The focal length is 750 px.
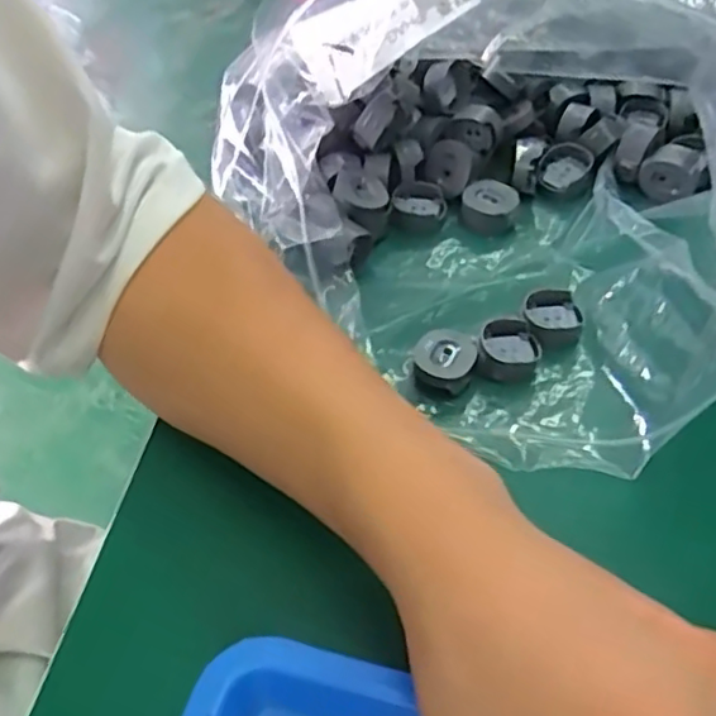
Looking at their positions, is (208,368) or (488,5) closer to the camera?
(208,368)

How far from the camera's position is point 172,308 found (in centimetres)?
28.2

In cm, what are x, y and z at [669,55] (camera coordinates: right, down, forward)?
(15.9, -15.2, 40.8)

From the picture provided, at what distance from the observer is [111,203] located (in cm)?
28.1

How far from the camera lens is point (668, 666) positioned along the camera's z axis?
0.17 m

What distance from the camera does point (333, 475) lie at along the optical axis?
0.23 meters

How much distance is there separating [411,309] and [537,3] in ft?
0.58

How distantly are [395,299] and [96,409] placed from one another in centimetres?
95.8

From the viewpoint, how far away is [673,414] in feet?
0.94

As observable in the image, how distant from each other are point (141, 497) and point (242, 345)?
0.08 m

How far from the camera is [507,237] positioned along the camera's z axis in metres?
0.39

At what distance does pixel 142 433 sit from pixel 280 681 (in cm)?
99.7

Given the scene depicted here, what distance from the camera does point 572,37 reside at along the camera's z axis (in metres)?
0.42

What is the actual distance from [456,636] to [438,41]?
33.2cm

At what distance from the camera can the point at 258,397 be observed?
0.26 m

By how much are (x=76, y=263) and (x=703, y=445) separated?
301mm

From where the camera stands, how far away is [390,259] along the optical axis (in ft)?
1.26

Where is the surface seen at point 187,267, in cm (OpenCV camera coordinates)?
(-6.6, -3.3, 29.2)

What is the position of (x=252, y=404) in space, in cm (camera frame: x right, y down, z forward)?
(-3.8, 1.8, 26.5)
